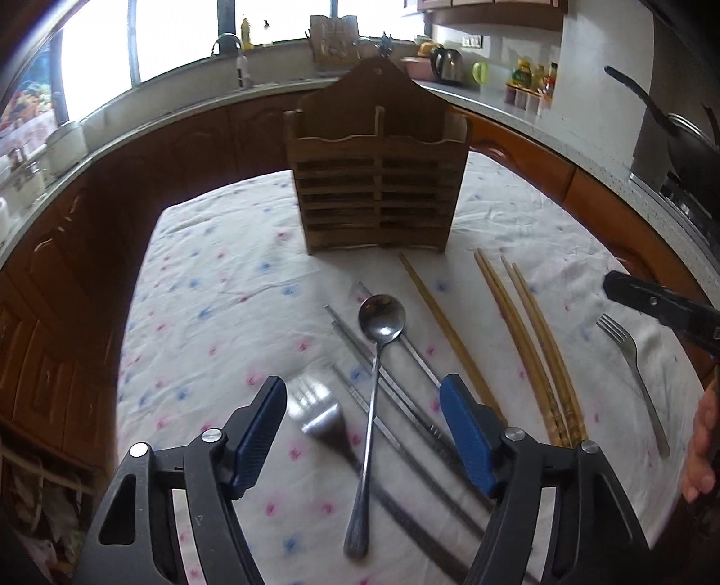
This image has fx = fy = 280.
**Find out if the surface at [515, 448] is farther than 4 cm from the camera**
Yes.

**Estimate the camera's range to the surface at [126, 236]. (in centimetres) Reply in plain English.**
It's about 82.4 cm away.

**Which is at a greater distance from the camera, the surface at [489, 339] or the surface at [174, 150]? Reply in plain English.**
It's the surface at [174, 150].

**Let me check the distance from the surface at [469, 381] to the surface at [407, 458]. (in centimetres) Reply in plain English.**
Close to 7.7 cm.

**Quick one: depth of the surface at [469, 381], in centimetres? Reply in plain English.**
About 19.7 cm from the camera.

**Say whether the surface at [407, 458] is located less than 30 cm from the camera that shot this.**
Yes.

